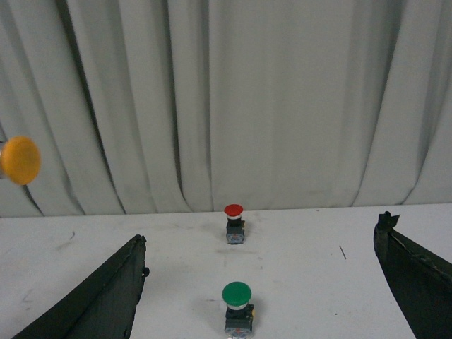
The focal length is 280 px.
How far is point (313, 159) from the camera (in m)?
0.601
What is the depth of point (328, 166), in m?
0.606
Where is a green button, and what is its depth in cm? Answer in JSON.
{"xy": [236, 292], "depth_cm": 35.5}
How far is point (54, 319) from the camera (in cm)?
6.3
